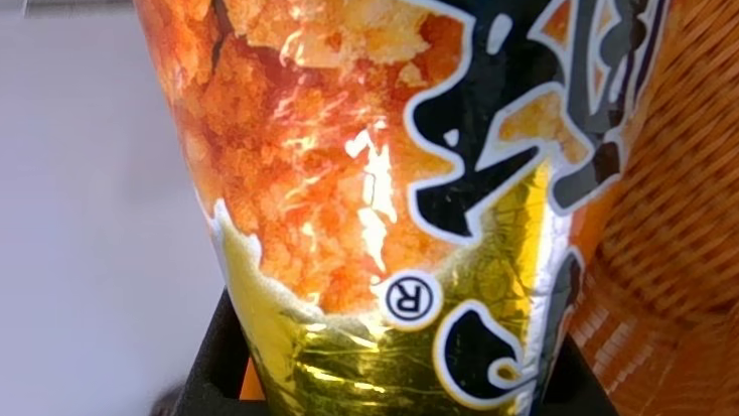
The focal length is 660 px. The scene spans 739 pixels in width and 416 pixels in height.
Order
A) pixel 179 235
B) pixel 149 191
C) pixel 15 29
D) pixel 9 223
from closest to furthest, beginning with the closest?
pixel 15 29 < pixel 9 223 < pixel 149 191 < pixel 179 235

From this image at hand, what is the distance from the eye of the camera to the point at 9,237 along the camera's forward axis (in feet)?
0.75

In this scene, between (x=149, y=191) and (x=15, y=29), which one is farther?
(x=149, y=191)

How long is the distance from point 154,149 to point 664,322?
0.20 m

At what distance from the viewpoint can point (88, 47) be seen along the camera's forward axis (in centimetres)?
18.9

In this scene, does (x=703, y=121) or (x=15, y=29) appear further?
(x=703, y=121)

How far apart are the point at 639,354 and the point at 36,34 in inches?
9.18

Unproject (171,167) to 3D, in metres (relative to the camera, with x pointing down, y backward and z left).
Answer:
(-0.016, -0.260, 0.081)

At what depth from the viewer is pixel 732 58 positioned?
9.10 inches

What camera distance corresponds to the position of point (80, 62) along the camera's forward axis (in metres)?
0.19

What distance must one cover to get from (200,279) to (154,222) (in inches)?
3.19

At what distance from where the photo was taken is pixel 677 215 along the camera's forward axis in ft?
0.82

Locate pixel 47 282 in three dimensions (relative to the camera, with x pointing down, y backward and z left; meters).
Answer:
(0.032, -0.265, 0.137)

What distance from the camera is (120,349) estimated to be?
358 mm

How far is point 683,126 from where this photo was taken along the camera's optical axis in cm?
24.4

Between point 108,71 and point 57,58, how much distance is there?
0.02m

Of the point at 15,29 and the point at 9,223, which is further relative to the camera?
the point at 9,223

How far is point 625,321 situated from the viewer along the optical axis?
0.26 m

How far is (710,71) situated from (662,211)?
52mm

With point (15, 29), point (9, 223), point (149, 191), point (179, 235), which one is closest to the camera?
point (15, 29)

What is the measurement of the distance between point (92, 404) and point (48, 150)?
24.1 centimetres

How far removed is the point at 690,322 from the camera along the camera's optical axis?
251mm

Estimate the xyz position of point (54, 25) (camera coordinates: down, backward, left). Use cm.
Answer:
(-5.1, -17.6, 8.8)
